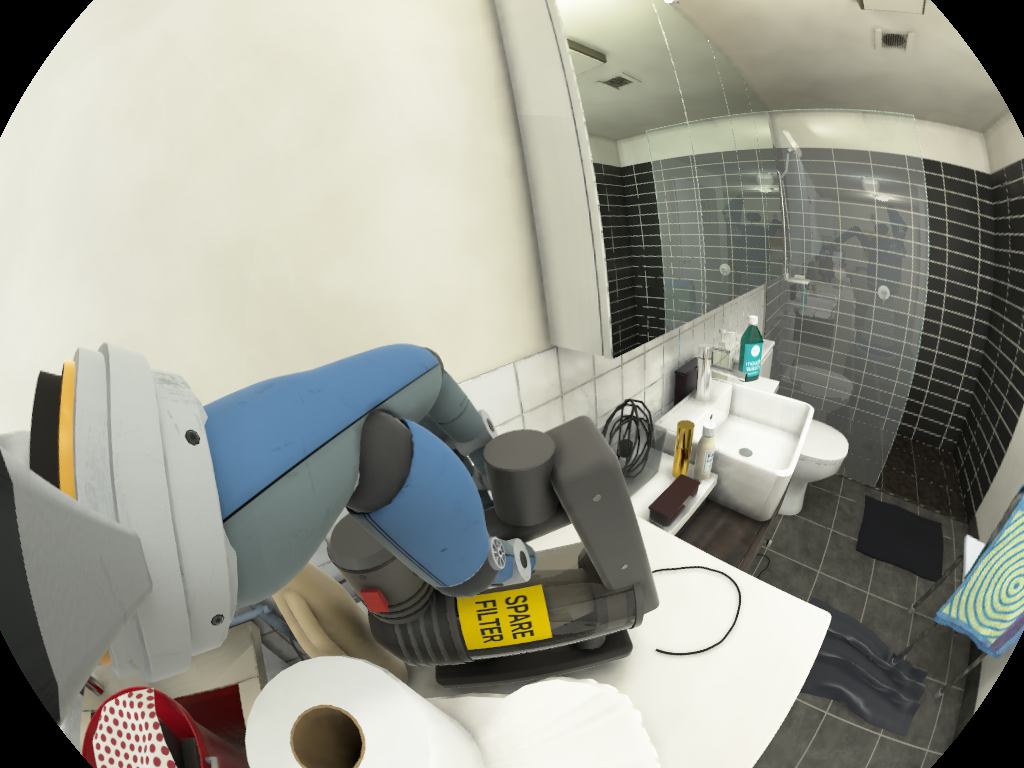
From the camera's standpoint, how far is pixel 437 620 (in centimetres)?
24.1

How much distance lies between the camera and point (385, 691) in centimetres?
10.6

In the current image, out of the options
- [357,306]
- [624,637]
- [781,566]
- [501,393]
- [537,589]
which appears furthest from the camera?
[781,566]

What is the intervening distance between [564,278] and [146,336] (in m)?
0.62

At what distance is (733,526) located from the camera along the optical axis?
63.0cm

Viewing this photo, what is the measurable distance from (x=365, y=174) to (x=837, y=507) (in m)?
2.32

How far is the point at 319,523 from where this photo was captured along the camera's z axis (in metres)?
0.08

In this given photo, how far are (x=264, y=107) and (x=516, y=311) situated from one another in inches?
19.97

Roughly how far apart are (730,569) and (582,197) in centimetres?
61.0

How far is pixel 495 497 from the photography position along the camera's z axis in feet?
0.72

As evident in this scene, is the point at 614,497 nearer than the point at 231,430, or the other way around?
the point at 231,430

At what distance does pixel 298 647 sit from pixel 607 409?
0.85 m

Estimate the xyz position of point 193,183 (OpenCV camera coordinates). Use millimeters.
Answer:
(-385, -242, 232)

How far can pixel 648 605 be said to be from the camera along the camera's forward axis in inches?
10.78

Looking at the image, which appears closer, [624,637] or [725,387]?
[624,637]

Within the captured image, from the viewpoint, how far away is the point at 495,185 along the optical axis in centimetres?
48.2

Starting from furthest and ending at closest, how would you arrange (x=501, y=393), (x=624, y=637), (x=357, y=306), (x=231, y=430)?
1. (x=501, y=393)
2. (x=357, y=306)
3. (x=624, y=637)
4. (x=231, y=430)

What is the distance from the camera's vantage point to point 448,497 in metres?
0.12

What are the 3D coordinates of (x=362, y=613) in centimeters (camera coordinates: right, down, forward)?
(-18.0, 27.7, 32.1)

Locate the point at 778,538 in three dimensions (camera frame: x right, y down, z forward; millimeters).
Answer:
(1282, 743, 1178)

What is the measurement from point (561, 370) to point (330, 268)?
1.465 feet

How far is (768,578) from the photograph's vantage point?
1.02 meters

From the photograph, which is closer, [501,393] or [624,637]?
[624,637]
